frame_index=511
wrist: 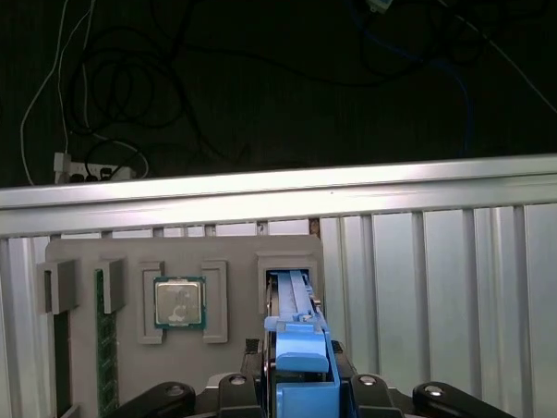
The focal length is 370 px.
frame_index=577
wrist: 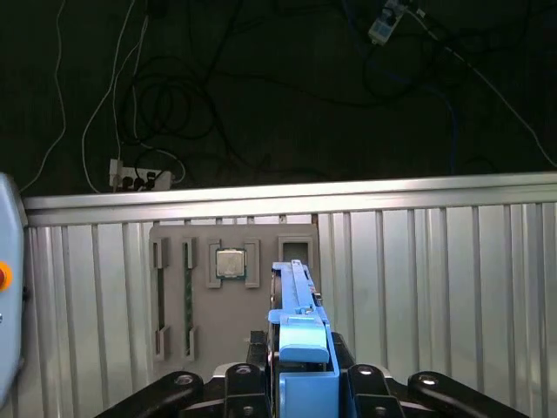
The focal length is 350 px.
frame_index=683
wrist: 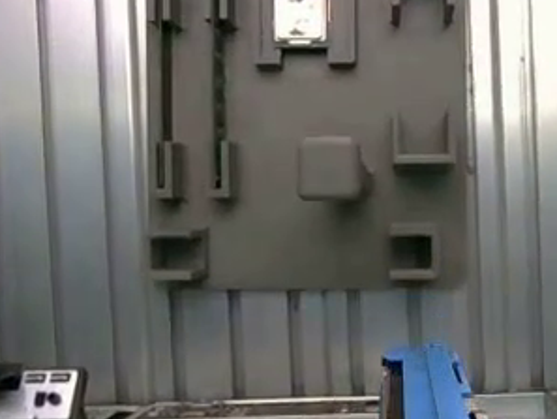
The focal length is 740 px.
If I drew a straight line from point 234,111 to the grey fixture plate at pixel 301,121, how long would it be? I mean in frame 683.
4 cm.
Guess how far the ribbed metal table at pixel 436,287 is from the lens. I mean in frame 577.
43 cm.
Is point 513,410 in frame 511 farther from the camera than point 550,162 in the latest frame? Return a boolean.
False
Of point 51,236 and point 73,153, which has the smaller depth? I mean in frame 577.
Point 51,236.
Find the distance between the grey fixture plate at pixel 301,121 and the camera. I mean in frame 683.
49 cm.
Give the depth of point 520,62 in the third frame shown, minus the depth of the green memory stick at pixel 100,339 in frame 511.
22 cm.
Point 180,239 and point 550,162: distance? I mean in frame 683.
24 cm.
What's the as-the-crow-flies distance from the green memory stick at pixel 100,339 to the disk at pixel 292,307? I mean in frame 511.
16 cm.
